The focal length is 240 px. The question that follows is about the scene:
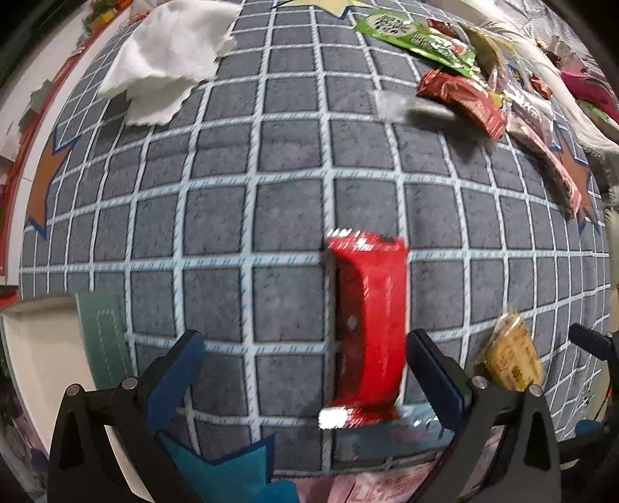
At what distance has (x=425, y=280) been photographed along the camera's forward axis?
11.4 cm

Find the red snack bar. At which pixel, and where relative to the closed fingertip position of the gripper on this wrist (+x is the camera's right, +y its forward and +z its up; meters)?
(368, 325), offset (0.029, -0.028, 0.007)

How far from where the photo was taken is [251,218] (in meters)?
0.114

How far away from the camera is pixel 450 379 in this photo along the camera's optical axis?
6.4cm

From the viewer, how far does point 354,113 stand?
12.3 cm

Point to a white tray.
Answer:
[42,344]

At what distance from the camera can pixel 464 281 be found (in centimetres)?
11.5

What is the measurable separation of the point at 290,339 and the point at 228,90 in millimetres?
158

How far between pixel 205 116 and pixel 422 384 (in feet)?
0.612

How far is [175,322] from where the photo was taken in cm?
10.7

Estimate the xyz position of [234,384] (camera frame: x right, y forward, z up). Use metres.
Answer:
(-0.035, 0.106, -0.061)

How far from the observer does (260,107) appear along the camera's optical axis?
12.1 centimetres

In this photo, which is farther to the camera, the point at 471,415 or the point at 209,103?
the point at 209,103

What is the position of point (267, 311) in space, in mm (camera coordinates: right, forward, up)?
(-17, 110, -22)

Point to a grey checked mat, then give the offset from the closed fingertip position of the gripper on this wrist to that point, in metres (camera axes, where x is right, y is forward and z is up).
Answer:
(231,216), offset (-0.036, -0.017, 0.059)

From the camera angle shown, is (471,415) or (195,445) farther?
(195,445)

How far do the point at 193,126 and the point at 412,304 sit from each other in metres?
0.164

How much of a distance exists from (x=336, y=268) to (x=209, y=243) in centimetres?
6.4

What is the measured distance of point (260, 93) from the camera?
122 millimetres

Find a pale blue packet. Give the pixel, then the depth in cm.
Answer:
(391, 437), 10.5 cm

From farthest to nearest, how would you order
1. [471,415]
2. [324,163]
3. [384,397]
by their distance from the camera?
[324,163] → [384,397] → [471,415]
